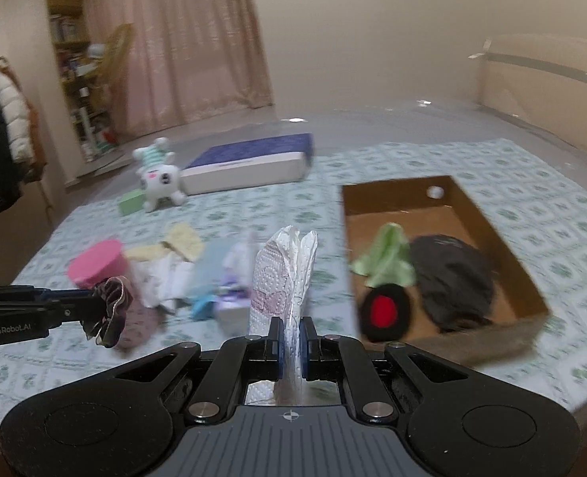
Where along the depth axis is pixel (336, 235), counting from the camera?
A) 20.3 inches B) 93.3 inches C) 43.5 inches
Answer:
A)
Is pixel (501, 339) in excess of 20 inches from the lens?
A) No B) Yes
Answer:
A)
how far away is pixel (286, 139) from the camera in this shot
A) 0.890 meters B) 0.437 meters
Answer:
A)
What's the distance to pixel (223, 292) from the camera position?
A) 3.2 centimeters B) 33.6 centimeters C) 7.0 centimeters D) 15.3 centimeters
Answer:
B)
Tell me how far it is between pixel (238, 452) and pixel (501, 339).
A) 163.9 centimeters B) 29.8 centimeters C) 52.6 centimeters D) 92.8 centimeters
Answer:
B)
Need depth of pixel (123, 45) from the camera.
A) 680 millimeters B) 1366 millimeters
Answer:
B)
